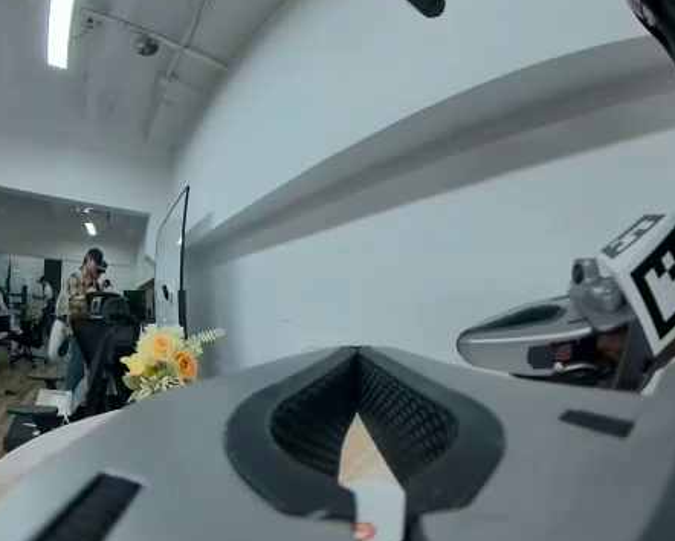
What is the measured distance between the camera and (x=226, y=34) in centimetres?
115.1

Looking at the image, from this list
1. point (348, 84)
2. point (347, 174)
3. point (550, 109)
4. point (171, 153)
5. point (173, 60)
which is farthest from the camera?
point (171, 153)

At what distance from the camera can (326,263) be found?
2.731 feet

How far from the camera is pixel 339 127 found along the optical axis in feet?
1.90

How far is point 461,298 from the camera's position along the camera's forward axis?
0.53 meters

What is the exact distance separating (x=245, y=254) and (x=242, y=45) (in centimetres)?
173.4

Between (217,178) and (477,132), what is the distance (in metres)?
1.31

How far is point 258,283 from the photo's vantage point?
3.752 ft

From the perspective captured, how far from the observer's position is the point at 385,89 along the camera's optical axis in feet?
1.56

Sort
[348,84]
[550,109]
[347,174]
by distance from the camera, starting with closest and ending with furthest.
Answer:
1. [550,109]
2. [348,84]
3. [347,174]

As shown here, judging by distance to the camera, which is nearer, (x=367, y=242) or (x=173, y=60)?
(x=367, y=242)

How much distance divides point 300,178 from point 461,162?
49.5 cm

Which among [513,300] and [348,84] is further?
[348,84]

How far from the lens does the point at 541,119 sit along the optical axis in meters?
0.36

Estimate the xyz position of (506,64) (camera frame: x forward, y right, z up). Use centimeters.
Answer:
(28.1, 34.2, 40.3)

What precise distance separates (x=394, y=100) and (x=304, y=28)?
0.83 m

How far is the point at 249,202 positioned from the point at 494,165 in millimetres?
876

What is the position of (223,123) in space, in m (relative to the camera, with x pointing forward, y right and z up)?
(1.247, -0.771, 0.942)

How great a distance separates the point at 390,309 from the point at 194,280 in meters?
1.86

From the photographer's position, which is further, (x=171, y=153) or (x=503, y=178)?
(x=171, y=153)

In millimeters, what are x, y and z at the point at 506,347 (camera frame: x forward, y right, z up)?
(142, 120, -60)

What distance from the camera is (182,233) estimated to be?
1076mm

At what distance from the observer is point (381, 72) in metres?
0.48
